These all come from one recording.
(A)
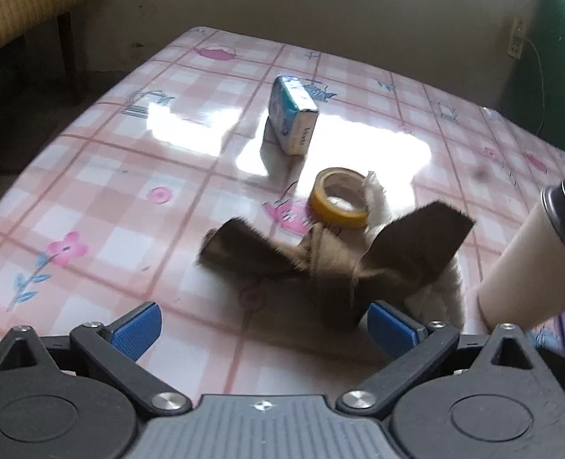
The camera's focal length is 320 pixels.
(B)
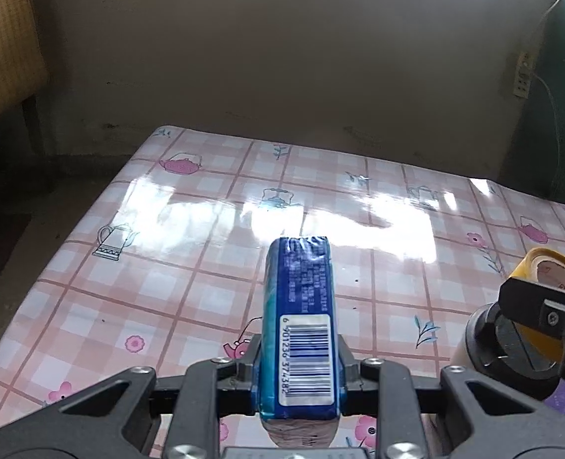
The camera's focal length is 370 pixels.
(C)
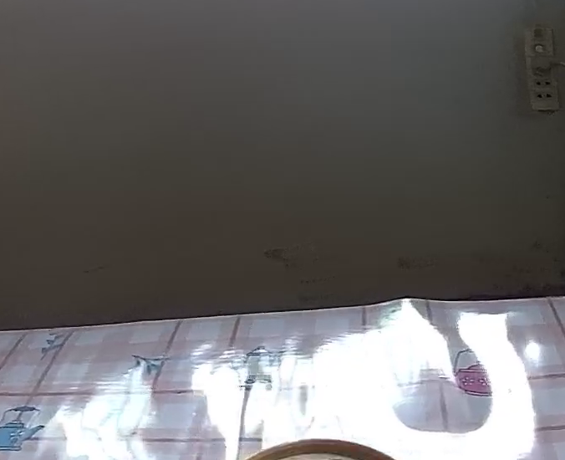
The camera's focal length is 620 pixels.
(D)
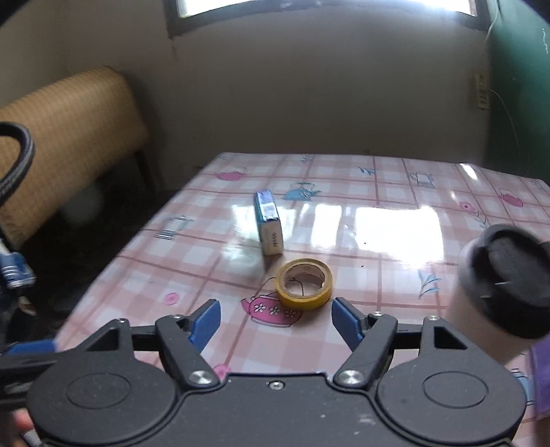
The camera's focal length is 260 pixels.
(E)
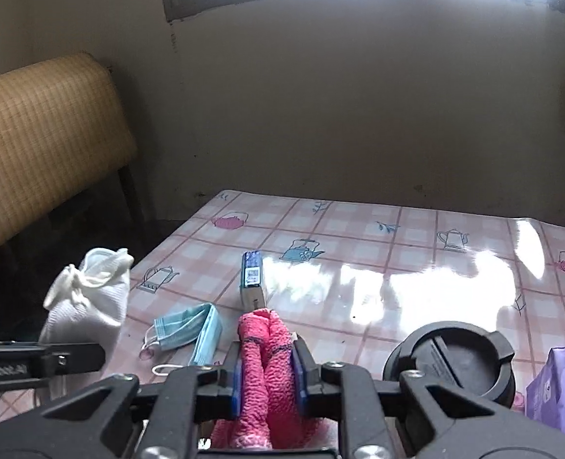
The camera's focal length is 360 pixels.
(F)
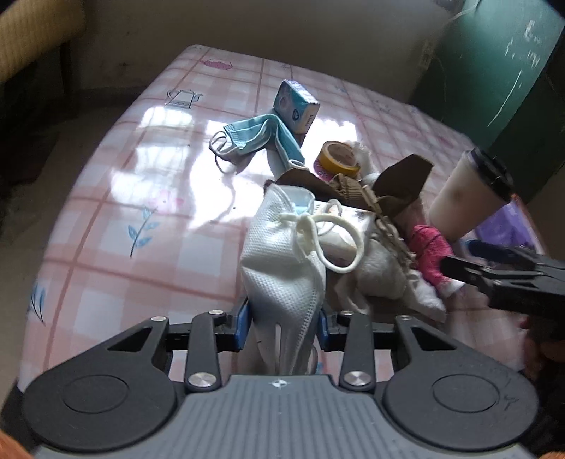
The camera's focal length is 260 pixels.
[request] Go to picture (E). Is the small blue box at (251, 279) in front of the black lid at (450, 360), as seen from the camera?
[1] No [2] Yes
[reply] 1
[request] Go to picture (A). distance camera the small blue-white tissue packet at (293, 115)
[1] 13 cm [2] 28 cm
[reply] 2
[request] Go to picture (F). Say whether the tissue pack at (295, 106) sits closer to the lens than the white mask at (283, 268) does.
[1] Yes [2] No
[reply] 2
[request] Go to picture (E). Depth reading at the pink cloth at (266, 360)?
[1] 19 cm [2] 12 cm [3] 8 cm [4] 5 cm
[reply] 2
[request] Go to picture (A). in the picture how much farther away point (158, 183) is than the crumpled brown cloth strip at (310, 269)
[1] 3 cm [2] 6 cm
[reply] 2
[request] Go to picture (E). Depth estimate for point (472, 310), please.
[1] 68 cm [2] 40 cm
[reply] 2
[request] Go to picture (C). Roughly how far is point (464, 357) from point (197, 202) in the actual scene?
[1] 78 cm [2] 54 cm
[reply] 1
